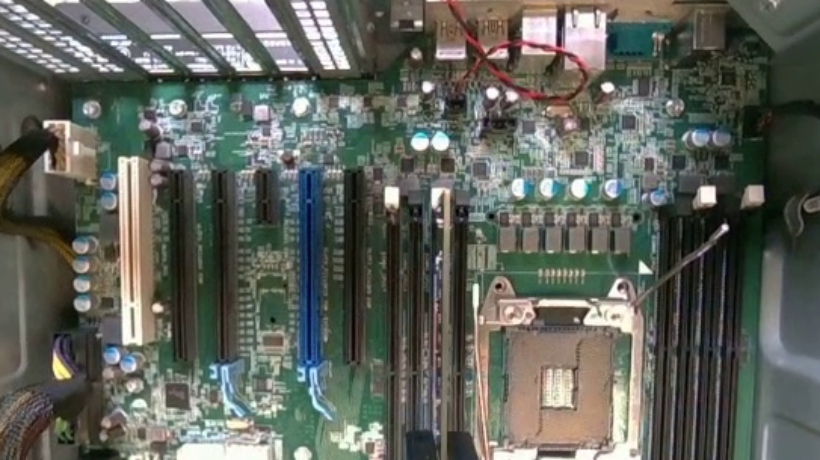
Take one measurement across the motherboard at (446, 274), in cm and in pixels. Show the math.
Physical size ≈ 30.9 cm
Opposite edges: (77, 296), (743, 257)
Size in the image = √((743 - 77)² + (296 - 257)²) = 667 px
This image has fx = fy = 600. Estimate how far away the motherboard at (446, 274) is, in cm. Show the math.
Depth = focal length · physical size / size in the image = 600 · 30.9 / 667 = 27.8 cm
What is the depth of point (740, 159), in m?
0.268
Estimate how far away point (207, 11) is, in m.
0.206
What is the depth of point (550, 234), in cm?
26.8
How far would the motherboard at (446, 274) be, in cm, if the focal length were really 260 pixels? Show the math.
Depth = focal length · physical size / size in the image = 260 · 30.9 / 667 = 12.0 cm
